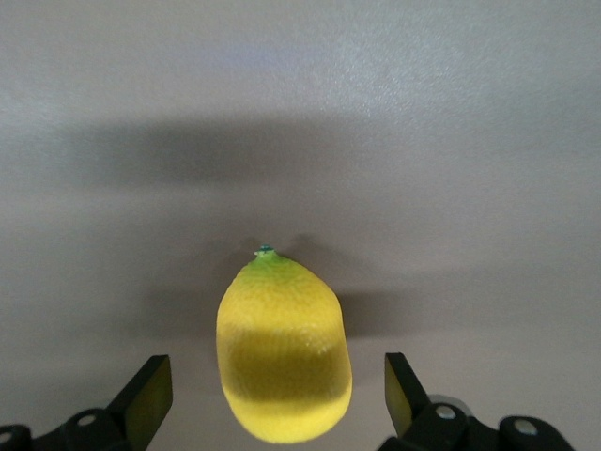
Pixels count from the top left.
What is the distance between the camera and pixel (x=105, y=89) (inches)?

6 inches.

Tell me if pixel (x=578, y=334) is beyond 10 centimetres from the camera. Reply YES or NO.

YES.

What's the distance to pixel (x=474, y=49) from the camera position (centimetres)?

15 centimetres.

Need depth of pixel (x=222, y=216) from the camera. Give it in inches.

7 inches.

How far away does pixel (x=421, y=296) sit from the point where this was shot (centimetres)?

18 centimetres.

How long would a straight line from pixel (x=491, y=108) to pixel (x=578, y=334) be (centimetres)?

13 centimetres.

